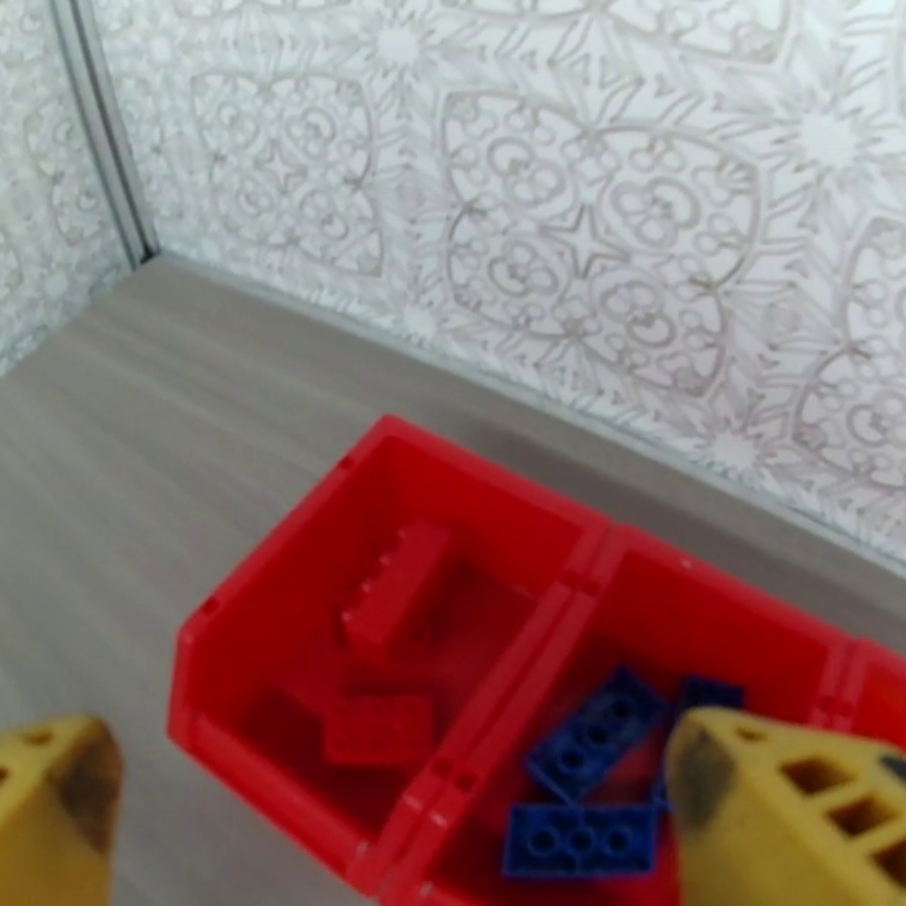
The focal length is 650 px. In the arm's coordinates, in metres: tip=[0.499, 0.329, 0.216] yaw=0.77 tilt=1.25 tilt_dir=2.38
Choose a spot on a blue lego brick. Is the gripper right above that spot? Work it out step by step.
Blue lego brick: pixel (619, 715)
Where the gripper would land: (450, 864)
Offset right in the image: about 0.077 m
Offset up in the image: about 0.063 m
Image right, in the arm's axes = (cos(yaw), sin(yaw)) = (cos(0.77), sin(0.77)) = (0.718, 0.696)
Image up, in the arm's axes = (-sin(yaw), cos(yaw)) = (-0.696, 0.718)
Move = offset right * image right + offset up * image up = 0.077 * (0.718, 0.696) + 0.063 * (-0.696, 0.718) = (0.011, 0.099) m
New position = tip + move = (0.499, 0.329) + (0.011, 0.099) = (0.510, 0.428) m
Distance to move = sqrt(0.011^2 + 0.099^2) = 0.100 m
Lined up (within 0.02 m)? 0.100 >= 0.02, so no
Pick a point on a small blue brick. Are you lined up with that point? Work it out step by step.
Small blue brick: pixel (701, 691)
Where the gripper would land: (450, 864)
Offset right in the image: about 0.117 m
Offset up in the image: about 0.068 m
Image right, in the arm's axes = (cos(yaw), sin(yaw)) = (cos(0.77), sin(0.77)) = (0.718, 0.696)
Image up, in the arm's axes = (-sin(yaw), cos(yaw)) = (-0.696, 0.718)
Move = offset right * image right + offset up * image up = 0.117 * (0.718, 0.696) + 0.068 * (-0.696, 0.718) = (0.037, 0.130) m
New position = tip + move = (0.499, 0.329) + (0.037, 0.130) = (0.536, 0.459) m
Distance to move = sqrt(0.037^2 + 0.130^2) = 0.135 m
Lined up (within 0.02 m)? 0.135 >= 0.02, so no
